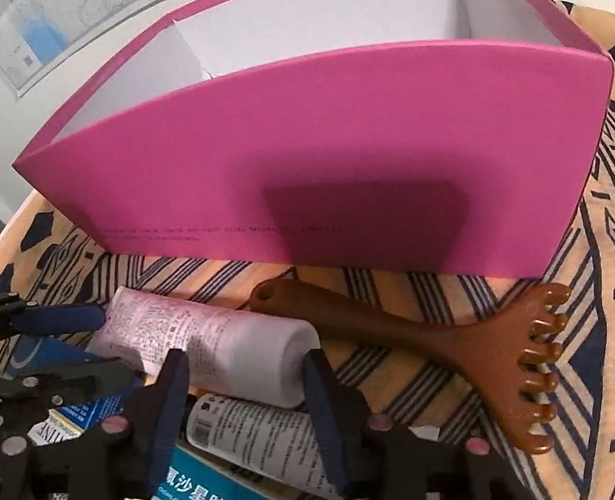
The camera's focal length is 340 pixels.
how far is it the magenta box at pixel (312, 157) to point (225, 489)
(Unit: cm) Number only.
11.8
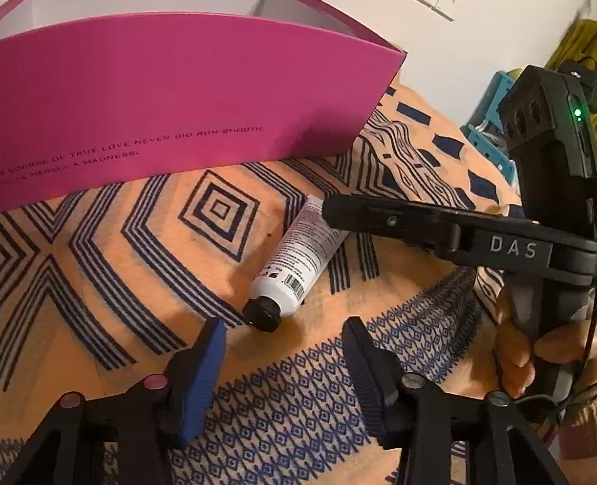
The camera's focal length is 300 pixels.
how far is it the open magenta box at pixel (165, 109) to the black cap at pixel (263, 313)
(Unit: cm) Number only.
11.5
